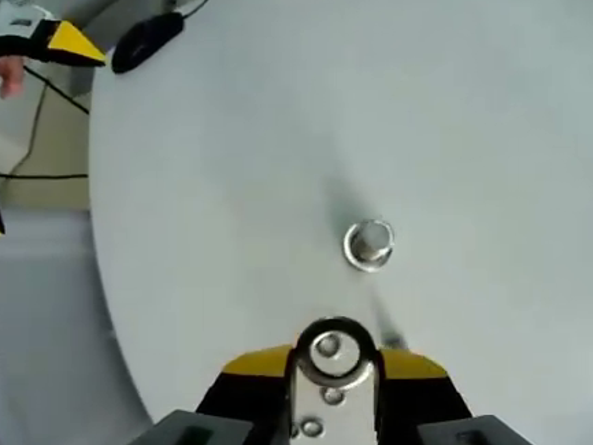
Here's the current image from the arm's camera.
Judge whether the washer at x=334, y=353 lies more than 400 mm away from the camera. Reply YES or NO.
NO
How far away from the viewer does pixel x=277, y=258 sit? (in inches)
8.7 in or so.
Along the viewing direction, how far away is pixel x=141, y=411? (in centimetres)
That's 21.7 cm.
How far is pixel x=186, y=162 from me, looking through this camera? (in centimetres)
That's 25.0 cm.
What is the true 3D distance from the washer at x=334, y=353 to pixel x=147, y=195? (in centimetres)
Best guess: 21.7 cm.
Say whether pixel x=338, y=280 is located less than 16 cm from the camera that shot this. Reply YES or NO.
NO
